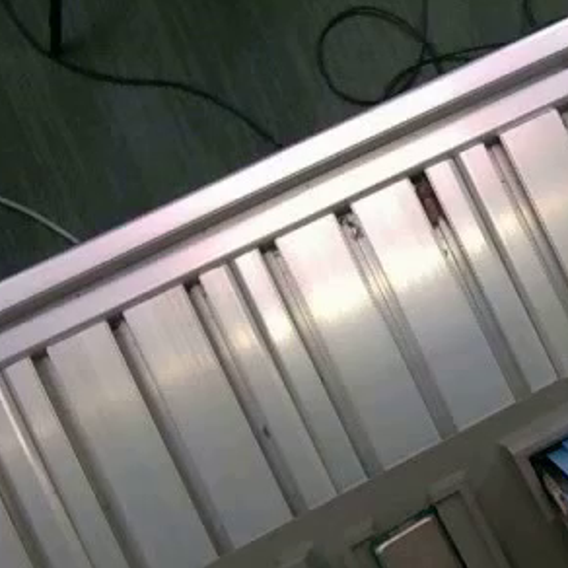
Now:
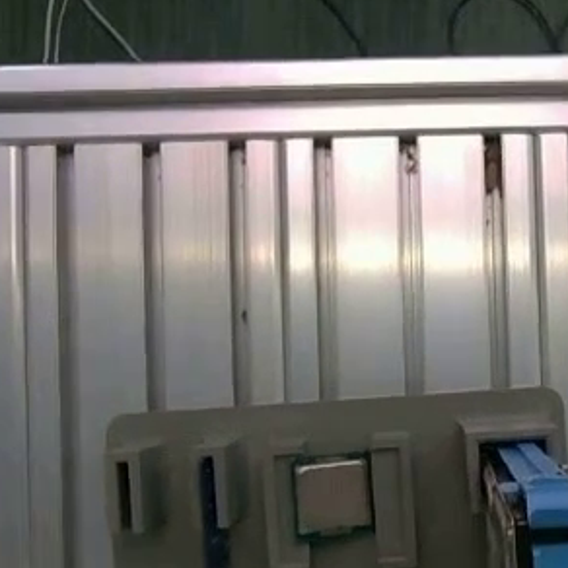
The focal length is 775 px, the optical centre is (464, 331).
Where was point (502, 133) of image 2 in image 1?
[425, 167]
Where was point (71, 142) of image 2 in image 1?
[42, 348]
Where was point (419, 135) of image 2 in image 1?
[351, 202]
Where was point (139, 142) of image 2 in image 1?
[103, 320]
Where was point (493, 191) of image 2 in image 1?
[439, 223]
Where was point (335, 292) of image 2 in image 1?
[338, 374]
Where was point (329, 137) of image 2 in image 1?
[272, 239]
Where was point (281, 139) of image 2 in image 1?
[229, 260]
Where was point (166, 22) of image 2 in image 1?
[58, 174]
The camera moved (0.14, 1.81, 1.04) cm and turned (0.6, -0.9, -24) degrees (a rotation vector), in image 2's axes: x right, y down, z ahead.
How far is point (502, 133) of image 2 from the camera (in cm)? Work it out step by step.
Match in image 1: (425, 167)
Lens distortion: small
With the camera's turn undone = (425, 167) rotated by (-0.6, 0.9, 24) degrees = (505, 176)
Disparity in y = 176 - 133 = 43 px
Pixels from centre = 176 - 331 = -155 px
Depth = (focal length * move down - pixels from centre * move ahead) / disparity = (775 * 1.81 - (-155) * 1.04) / 43 = (1402.75 - (-161.2)) / 43 = 1563.95 / 43 = 36.4 cm
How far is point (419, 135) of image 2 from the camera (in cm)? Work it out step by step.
Match in image 1: (351, 202)
Lens distortion: small
With the camera's turn undone = (351, 202) rotated by (-0.6, 0.9, 24) degrees = (424, 178)
Disparity in y = 178 - 135 = 43 px
Pixels from centre = 178 - 331 = -153 px
Depth = (focal length * move down - pixels from centre * move ahead) / disparity = (775 * 1.81 - (-153) * 1.04) / 43 = (1402.75 - (-159.12)) / 43 = 1561.87 / 43 = 36.3 cm
